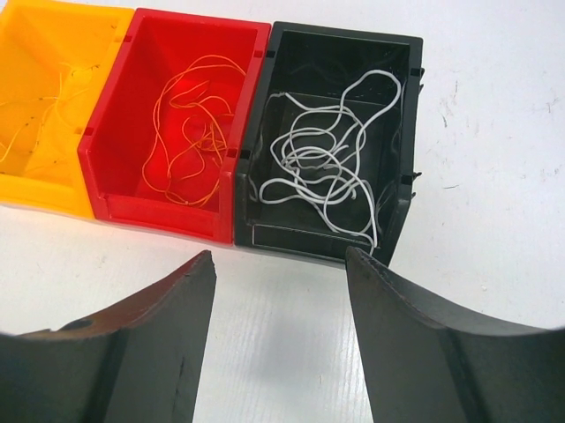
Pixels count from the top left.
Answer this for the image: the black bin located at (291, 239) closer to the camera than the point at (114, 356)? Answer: No.
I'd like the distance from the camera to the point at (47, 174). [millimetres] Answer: Roughly 332 mm.
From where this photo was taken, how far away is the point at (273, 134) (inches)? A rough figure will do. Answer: Roughly 12 in.
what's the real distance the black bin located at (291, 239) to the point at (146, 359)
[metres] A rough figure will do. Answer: Roughly 0.19 m.
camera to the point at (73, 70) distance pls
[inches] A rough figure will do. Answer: Roughly 14 in.
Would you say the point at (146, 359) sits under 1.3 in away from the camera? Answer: No.
